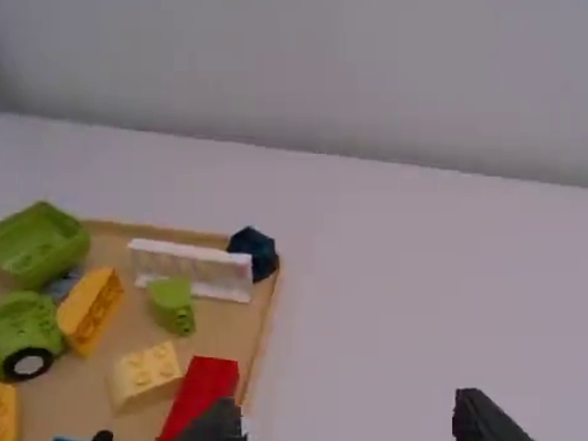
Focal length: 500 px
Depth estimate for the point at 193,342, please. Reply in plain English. The estimated depth of the point at 193,342 from the camera is 0.381 metres.
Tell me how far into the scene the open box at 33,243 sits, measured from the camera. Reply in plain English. The open box at 33,243 sits 0.418 metres from the camera.
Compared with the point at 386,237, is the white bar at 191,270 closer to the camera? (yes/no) yes
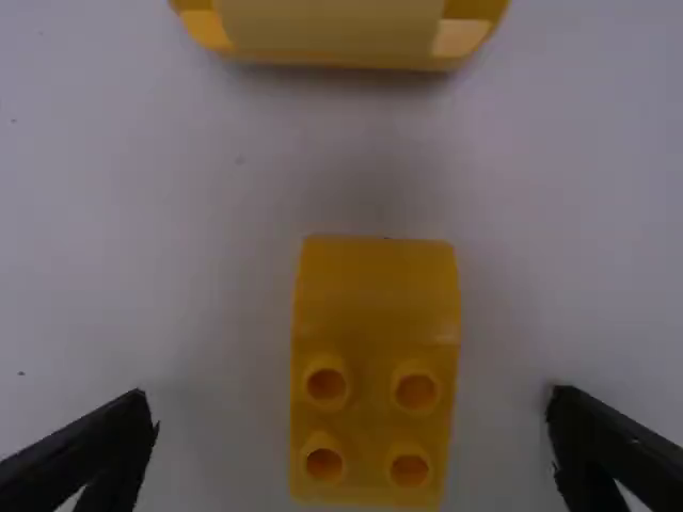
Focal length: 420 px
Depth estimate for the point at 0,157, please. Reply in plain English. The estimated depth of the point at 0,157 from the camera is 0.094 metres.
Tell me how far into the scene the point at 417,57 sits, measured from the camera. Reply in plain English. The point at 417,57 sits 0.070 metres from the camera.
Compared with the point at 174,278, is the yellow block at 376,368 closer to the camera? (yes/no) yes
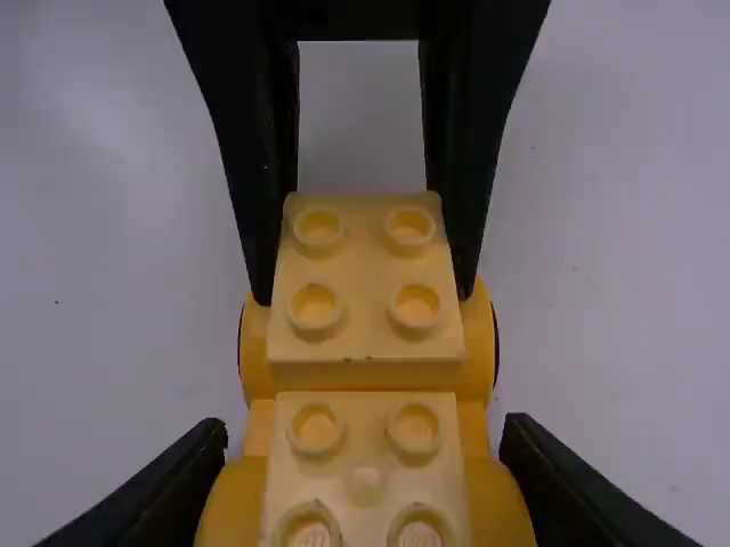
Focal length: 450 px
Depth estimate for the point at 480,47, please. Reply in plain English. The estimated depth of the point at 480,47 from the camera is 0.074 metres.
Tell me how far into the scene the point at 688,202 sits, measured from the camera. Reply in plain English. The point at 688,202 sits 0.167 metres from the camera.
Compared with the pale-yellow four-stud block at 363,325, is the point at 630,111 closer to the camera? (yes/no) no
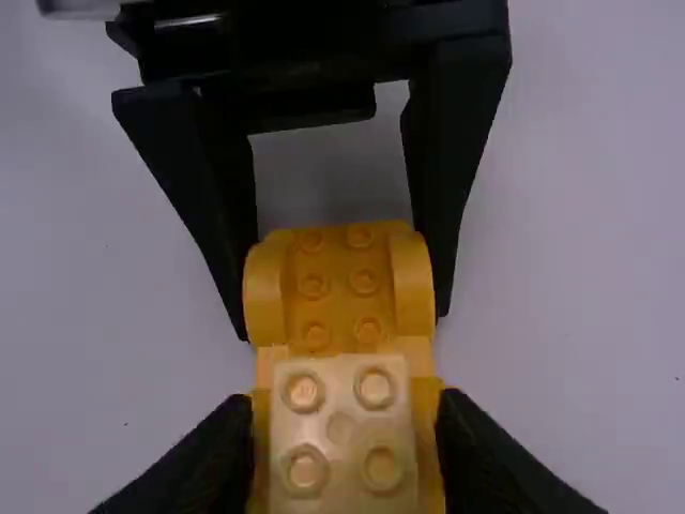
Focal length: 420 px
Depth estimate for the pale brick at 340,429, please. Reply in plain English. The estimated depth of the pale brick at 340,429 from the camera is 0.096 metres.
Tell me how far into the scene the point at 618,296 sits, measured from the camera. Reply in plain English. The point at 618,296 sits 0.146 metres from the camera.
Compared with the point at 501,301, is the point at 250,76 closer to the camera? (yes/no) yes
